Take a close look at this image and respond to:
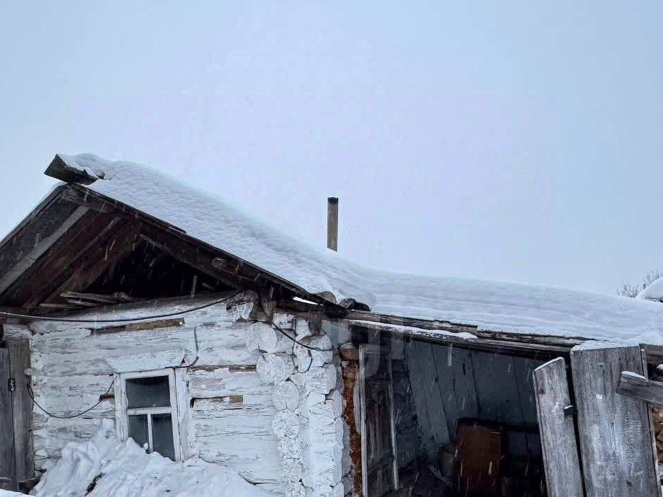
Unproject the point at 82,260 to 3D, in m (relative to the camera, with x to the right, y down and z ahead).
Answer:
(-2.53, 0.12, 6.77)

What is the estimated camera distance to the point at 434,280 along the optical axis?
5.36 m

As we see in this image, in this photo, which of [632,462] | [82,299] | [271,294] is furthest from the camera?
[82,299]

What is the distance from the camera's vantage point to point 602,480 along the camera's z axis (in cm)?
459

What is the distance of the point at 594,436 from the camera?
463 centimetres

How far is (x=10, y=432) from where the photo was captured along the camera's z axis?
21.8 ft

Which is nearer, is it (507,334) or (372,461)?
(507,334)

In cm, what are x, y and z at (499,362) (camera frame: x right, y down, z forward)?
(270, 184, 1097)

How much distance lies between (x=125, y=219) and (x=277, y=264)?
1.83 m

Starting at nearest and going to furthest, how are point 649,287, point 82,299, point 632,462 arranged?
point 632,462, point 82,299, point 649,287

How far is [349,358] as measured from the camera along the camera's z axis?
20.3 ft

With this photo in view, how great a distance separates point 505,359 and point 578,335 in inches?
251

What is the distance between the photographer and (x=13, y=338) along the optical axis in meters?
7.00

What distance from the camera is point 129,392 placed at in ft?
21.9

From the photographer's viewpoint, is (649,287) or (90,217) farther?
(649,287)

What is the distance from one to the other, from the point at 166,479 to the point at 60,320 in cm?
179

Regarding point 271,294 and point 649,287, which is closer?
point 271,294

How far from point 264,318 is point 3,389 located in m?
2.90

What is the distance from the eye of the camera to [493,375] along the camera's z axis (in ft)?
36.1

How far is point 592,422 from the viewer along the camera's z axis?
15.2 feet

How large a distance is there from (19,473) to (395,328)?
4.27 metres

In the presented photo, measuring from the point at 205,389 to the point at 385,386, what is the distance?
7.92 ft

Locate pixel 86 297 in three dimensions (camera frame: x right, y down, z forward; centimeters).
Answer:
(-240, 48, 654)
